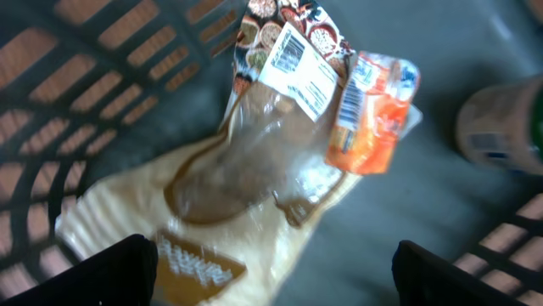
In the camera's picture, would you move the gripper up or down to point at the orange packet at (x=382, y=87)? Answer: Camera frame says up.
To aim at the barcode at (x=285, y=64), where should the TCP go, across and up or down? (in centimetres) Answer: Shift it 0.8 cm right and 4.9 cm up.
If the gripper moves 4 cm in the direction it points, is it still short of the orange packet at (x=382, y=87), or not? Yes or no? Answer: Yes.
How far must I push the gripper forward so the fingertips line up with the barcode at (x=285, y=64)? (in centimetres) Answer: About 9.0 cm.
Which way is the orange packet at (x=382, y=87), left or right of the gripper jaws? Answer: Right.
